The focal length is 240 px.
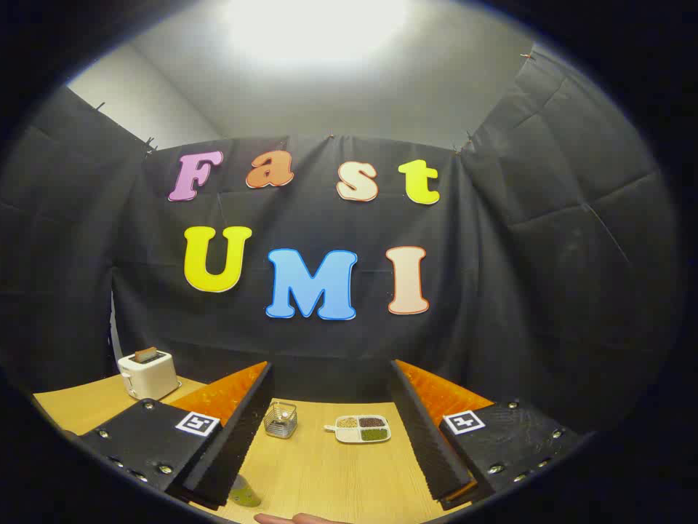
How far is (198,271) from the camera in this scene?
0.813m

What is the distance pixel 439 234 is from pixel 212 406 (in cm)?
95.2

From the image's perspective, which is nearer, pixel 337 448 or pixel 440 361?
pixel 337 448

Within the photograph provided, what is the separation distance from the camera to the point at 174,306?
30.55 inches

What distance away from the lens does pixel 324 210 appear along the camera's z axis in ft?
2.959

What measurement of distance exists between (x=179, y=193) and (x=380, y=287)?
40.92 inches

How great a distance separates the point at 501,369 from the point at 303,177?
1.095m

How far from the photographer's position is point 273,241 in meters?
0.862

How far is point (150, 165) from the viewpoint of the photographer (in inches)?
35.63

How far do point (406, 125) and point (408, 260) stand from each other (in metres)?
1.844

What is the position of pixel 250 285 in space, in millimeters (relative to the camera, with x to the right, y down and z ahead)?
(-362, 98, 821)

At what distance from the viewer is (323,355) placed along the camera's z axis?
787mm

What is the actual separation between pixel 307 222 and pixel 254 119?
1951 mm

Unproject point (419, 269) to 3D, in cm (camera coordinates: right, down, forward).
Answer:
(26.8, 3.1, 87.0)

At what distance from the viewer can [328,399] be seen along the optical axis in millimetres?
749

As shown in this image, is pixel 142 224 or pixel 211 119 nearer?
pixel 142 224

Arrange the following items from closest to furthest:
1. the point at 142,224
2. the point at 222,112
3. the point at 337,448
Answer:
the point at 337,448
the point at 142,224
the point at 222,112

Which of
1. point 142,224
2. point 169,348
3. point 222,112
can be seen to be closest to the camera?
point 169,348

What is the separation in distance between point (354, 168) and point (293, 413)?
103.6 centimetres

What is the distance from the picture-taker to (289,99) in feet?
5.519

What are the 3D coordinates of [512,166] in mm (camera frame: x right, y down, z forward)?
(583, -387, 620)

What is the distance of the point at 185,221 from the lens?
0.858 metres
